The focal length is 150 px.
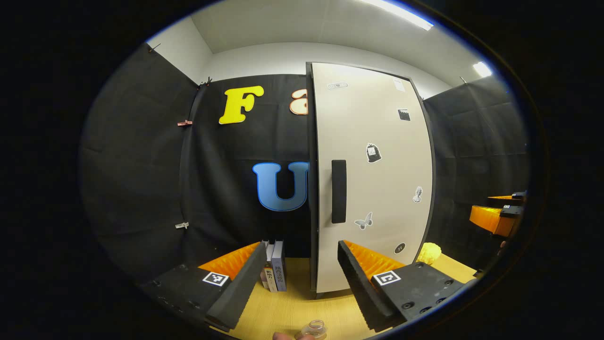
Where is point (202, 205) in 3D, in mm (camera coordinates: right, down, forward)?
(-606, 237, 769)

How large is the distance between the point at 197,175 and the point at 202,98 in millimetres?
625

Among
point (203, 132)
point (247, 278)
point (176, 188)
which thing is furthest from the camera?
point (203, 132)

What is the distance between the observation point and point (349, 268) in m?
0.097

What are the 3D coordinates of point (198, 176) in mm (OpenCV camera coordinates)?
(-628, 32, 773)

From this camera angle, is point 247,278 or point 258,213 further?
point 258,213

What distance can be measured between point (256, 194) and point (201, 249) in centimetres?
65.4

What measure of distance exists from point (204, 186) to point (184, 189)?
146 mm

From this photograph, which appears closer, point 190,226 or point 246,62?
point 190,226

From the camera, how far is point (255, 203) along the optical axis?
79.9 centimetres

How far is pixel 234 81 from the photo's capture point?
0.823m

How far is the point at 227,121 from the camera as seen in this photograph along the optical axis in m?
0.804

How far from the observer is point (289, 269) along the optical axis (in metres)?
0.656

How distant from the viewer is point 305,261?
0.742 m

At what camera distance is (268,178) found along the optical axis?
0.803m

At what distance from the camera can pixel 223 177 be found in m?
0.794

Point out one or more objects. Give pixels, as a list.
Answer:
- small clear round coaster (315, 327)
- closed cabinet door (372, 179)
- wooden table (293, 306)

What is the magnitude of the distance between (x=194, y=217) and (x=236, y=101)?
35.09 inches
